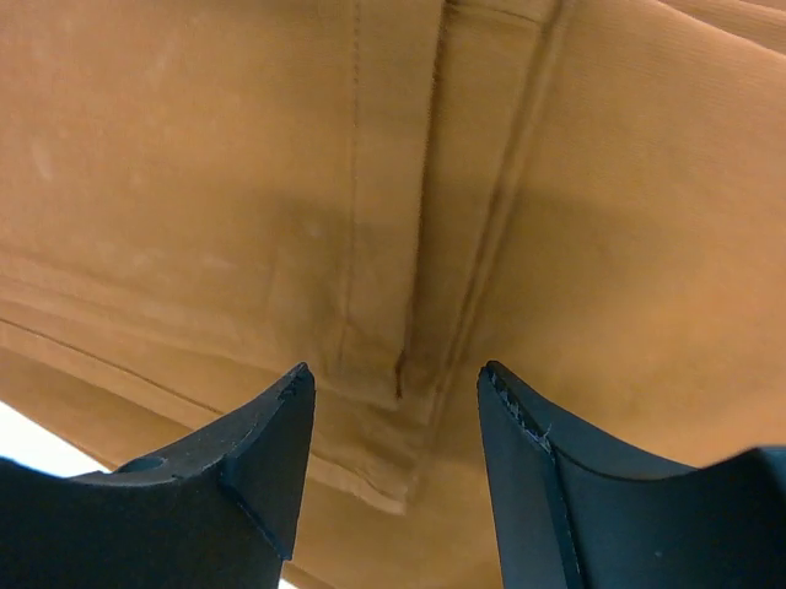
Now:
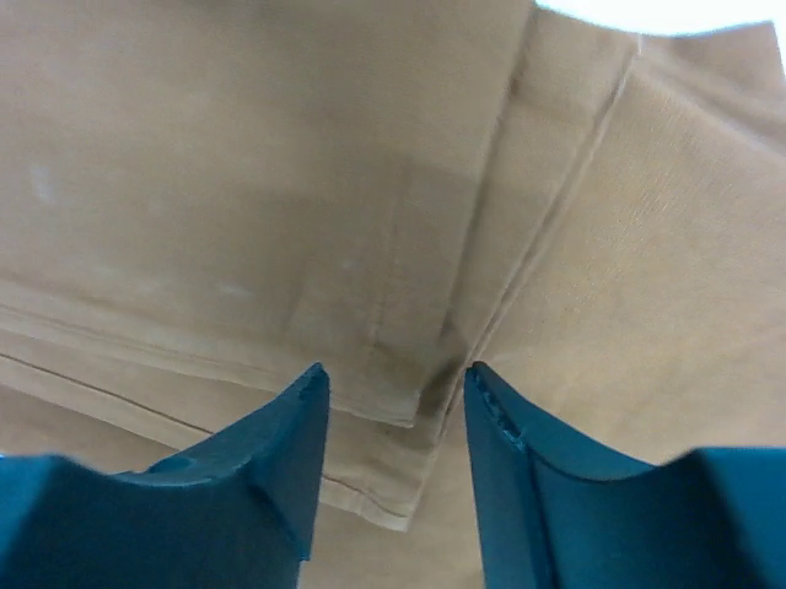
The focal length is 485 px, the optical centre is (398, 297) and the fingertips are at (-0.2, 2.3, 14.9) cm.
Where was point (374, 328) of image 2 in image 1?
[344, 300]
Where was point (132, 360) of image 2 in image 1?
[138, 334]
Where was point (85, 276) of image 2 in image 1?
[90, 253]
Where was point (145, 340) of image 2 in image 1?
[145, 314]
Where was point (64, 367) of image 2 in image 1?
[85, 343]
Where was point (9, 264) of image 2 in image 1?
[27, 242]
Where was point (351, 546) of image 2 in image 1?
[351, 527]
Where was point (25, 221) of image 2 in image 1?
[37, 202]
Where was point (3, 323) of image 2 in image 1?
[31, 301]
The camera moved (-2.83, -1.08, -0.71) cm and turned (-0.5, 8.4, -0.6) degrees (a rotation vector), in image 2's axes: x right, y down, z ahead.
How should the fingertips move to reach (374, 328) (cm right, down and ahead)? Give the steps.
Same point in image 1: (344, 300)
Lens distortion: small
Without the rotation = (344, 300) rotated by (0.5, -8.4, 0.6) degrees = (270, 295)
Disparity in x = 270 − 374 = -104 px
Pixels from centre = 270 − 398 = -128 px
Depth = (focal length × move right − pixels from centre × move ahead) / disparity = (485 × (-2.83) − (-128) × (-0.71)) / (-104) = (-1372.55 − 90.88) / (-104) = -1463.43 / (-104) = 14.1 cm
Right of the camera = (x − centre x) × depth / focal length = (374 − 398) × 14.1 / 485 = -0.7 cm
Down from the camera = (y − centre y) × depth / focal length = (328 − 297) × 14.1 / 485 = 0.9 cm
Offset = (right, down, depth) − fingertips = (-0.7, 0.9, 14.1) − (-0.2, 2.3, 14.9) = (-0.5, -1.4, -0.8) cm
Between the fingers? maybe
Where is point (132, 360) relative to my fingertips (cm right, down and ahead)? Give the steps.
Same point in image 1: (138, 334)
Lens distortion: small
Without the rotation = (138, 334) rotated by (0.5, -8.4, 0.6) degrees = (38, 330)
Disparity in x = 38 − 132 = -94 px
Pixels from centre = 38 − 398 = -360 px
Depth = (focal length × move right − pixels from centre × move ahead) / disparity = (485 × (-2.83) − (-360) × (-0.71)) / (-94) = (-1372.55 − 255.6) / (-94) = -1628.15 / (-94) = 17.3 cm
Right of the camera = (x − centre x) × depth / focal length = (132 − 398) × 17.3 / 485 = -9.5 cm
Down from the camera = (y − centre y) × depth / focal length = (360 − 297) × 17.3 / 485 = 2.2 cm
Offset = (right, down, depth) − fingertips = (-9.5, 2.2, 17.3) − (-0.2, 2.3, 14.9) = (-9.3, -0.1, 2.4) cm
Between the fingers? no
